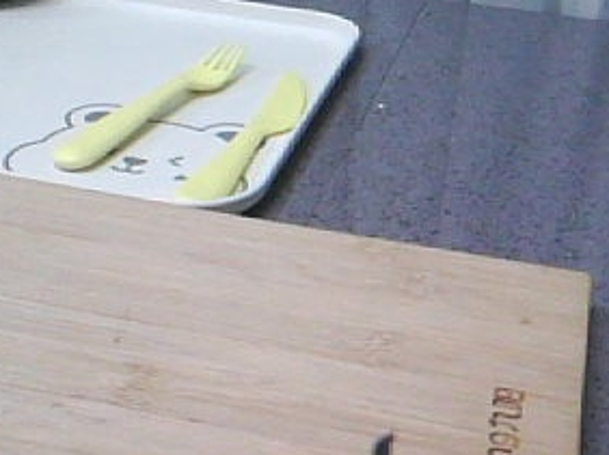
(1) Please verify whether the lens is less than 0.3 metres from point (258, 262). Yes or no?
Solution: no
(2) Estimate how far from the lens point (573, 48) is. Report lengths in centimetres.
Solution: 68.9 centimetres
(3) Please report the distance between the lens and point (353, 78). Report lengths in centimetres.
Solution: 62.7 centimetres
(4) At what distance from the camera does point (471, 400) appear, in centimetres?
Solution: 34.4 centimetres
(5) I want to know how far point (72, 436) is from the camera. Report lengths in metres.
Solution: 0.324 metres
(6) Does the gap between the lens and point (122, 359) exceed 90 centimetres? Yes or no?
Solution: no
